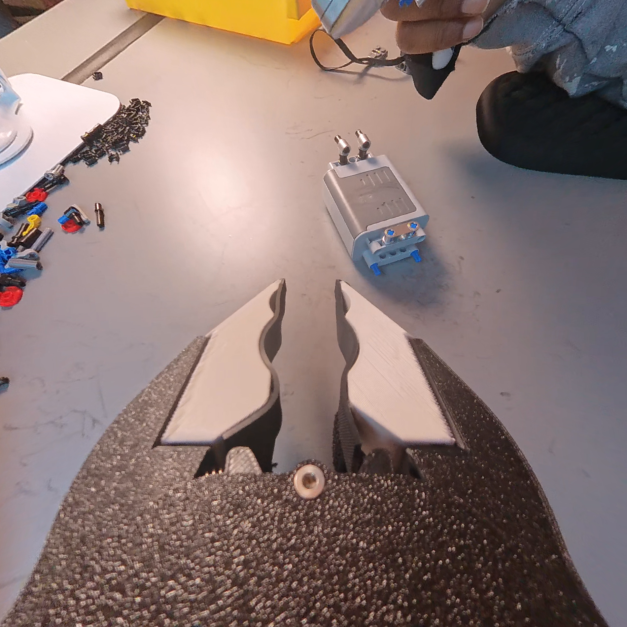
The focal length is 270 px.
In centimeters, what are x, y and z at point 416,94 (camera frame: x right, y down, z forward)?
(11.0, -23.3, 28.2)

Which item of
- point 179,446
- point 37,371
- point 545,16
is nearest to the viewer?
point 179,446

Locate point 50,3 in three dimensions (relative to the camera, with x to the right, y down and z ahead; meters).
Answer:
(-1.357, -1.600, 1.370)

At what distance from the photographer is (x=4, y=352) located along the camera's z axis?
182 millimetres

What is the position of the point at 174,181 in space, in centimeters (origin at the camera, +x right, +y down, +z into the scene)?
(-12.7, -12.1, 24.2)

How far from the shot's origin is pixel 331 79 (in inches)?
11.74

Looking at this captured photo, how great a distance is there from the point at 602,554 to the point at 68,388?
310 mm

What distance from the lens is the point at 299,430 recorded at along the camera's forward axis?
158mm

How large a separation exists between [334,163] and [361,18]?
11.8 centimetres

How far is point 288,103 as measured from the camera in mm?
284

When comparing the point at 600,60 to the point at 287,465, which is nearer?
the point at 287,465

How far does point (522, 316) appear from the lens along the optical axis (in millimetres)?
181

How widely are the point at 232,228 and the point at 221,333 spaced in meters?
0.15

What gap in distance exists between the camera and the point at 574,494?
0.14 metres

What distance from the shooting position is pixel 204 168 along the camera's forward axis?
24.8 centimetres

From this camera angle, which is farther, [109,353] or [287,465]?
[109,353]

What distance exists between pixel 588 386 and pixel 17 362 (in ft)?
1.21

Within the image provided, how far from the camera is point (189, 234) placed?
0.22 m

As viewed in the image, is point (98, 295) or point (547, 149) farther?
point (547, 149)

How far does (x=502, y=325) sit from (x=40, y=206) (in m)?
0.38

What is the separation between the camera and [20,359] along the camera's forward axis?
0.18 metres

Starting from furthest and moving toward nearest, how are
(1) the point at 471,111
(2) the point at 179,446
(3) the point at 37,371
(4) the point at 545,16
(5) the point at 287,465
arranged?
(1) the point at 471,111, (4) the point at 545,16, (3) the point at 37,371, (5) the point at 287,465, (2) the point at 179,446

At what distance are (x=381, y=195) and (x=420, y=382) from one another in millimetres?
150
